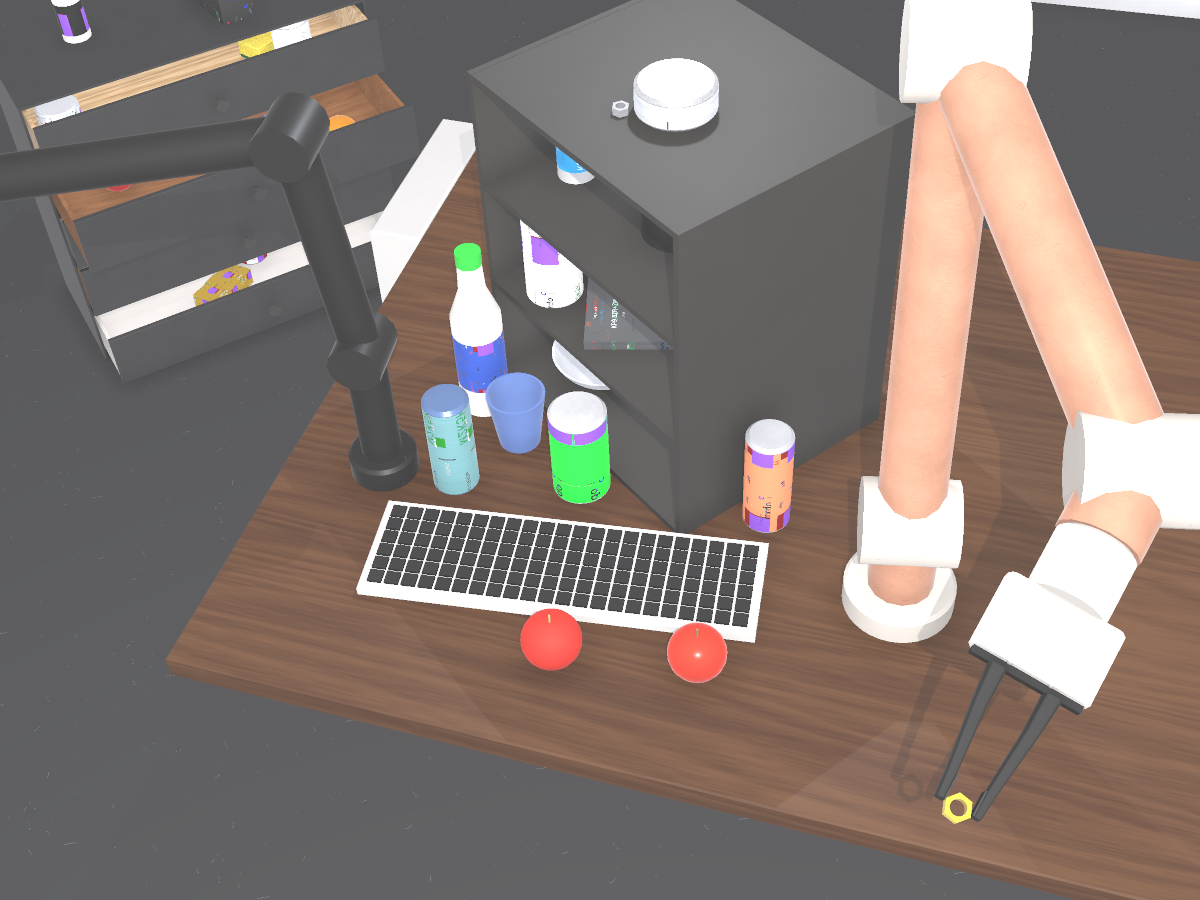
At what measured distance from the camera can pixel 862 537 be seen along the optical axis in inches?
62.35

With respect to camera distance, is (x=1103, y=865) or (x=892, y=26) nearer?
(x=1103, y=865)

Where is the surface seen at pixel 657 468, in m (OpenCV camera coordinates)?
(0.066, 0.021, 1.849)

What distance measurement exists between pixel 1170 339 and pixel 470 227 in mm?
921

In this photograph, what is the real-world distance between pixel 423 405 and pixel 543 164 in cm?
30.4

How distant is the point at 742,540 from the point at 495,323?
1.239 ft

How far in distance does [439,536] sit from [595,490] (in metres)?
0.183

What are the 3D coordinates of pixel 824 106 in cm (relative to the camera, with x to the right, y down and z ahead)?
(22.6, -34.6, 161.0)

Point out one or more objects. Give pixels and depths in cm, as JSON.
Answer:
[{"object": "can", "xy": [450, 438], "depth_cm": 177.1}, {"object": "nut", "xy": [966, 805], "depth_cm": 117.0}]

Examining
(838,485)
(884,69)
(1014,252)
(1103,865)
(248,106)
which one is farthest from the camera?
(884,69)

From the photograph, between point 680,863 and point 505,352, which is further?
point 680,863

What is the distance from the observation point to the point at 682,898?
99.03 inches

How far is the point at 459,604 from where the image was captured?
67.87 inches

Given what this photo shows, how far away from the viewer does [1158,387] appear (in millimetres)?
1920

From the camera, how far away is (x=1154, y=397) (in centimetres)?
123.8

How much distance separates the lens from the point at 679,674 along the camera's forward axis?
1626mm

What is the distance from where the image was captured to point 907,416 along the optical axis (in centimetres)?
151.2

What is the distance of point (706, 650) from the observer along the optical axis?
161.1 centimetres
